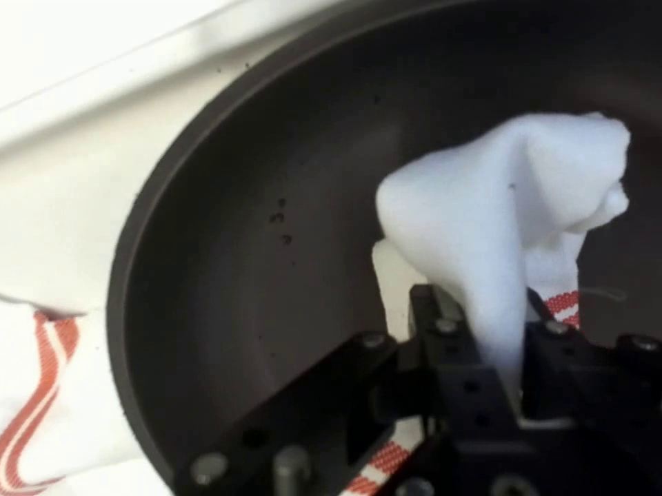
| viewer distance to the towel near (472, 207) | 12.4 centimeters |
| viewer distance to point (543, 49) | 16.5 centimeters |
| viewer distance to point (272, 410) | 9.7 centimeters |
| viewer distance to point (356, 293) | 24.1 centimeters |
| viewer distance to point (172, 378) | 23.2 centimeters |
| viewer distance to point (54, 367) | 28.2 centimeters |
